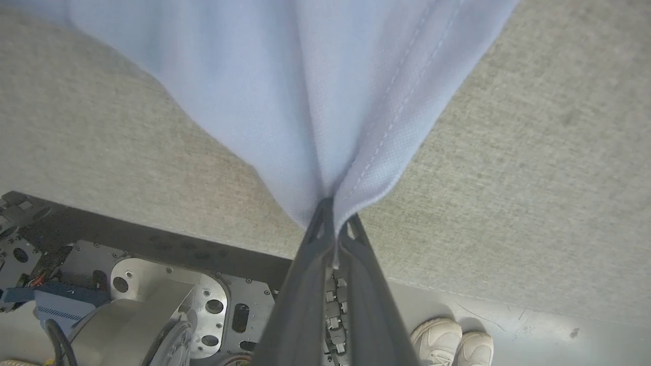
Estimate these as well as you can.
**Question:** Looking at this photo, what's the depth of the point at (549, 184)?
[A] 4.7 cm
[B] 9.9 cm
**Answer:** [B] 9.9 cm

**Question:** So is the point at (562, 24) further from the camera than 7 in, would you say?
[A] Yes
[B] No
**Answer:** [B] No

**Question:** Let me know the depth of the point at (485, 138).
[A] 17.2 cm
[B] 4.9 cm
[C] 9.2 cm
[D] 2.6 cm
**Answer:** [C] 9.2 cm

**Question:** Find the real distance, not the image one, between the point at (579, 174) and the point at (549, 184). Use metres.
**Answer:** 0.012 m.

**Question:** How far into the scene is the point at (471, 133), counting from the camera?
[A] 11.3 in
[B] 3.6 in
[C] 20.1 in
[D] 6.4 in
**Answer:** [B] 3.6 in

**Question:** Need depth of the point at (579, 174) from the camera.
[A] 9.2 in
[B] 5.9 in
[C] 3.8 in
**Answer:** [C] 3.8 in

